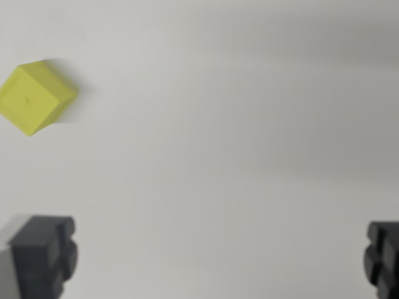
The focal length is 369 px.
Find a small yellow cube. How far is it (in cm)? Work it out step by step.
Position in the image: (32, 97)
Edges: (12, 123), (59, 67)
Size in the image = √((59 − 12)² + (123 − 67)²) = 73 px
Actual size ≈ 8.2 cm
Depth = focal length × actual size ÷ size in the image = 369 × 8.2 ÷ 73 = 41.4 cm
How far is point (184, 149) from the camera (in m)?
0.457
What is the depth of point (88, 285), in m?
0.504
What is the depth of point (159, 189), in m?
0.471
